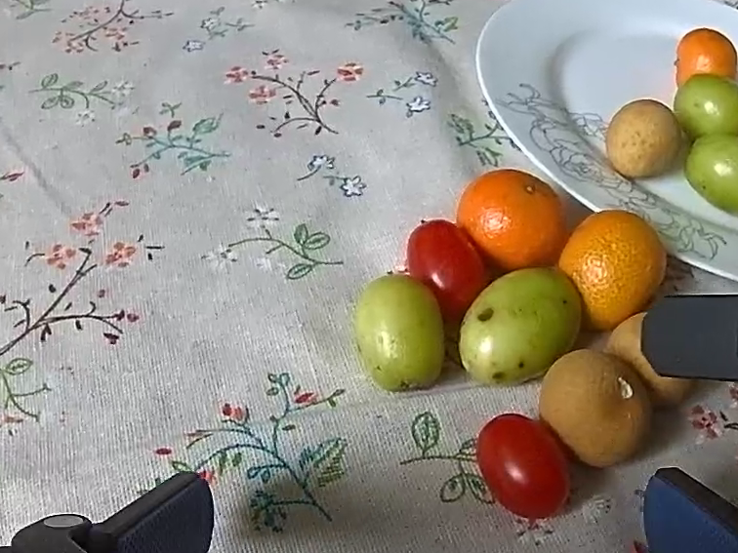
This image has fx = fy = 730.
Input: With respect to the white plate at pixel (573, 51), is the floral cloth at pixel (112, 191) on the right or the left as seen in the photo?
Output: left
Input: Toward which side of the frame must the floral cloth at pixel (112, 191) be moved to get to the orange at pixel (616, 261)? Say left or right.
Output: right
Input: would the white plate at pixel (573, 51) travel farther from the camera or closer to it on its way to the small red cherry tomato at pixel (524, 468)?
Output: closer
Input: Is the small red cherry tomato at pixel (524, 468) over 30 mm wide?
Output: No
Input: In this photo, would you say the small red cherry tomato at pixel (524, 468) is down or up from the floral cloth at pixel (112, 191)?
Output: down
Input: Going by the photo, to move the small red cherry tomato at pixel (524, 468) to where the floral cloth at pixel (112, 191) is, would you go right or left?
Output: left
